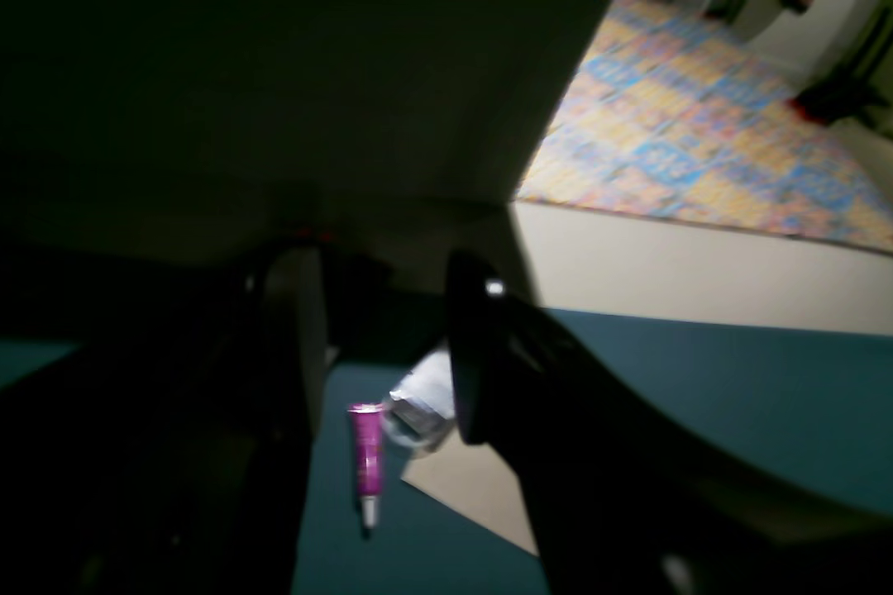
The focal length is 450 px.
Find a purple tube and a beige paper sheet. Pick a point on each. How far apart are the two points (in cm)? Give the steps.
Purple tube: at (365, 411), depth: about 32.0 cm
Beige paper sheet: at (460, 473), depth: about 30.8 cm
Difference in the image plane: about 7.6 cm
Depth difference = 32.0 - 30.8 = 1.2 cm
Distance = sqrt(difference in the image plane^2 + depth difference^2) = sqrt(7.6^2 + 1.2^2) = 7.7 cm
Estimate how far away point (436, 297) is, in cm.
39.4
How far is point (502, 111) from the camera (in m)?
0.392
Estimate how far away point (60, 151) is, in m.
0.390
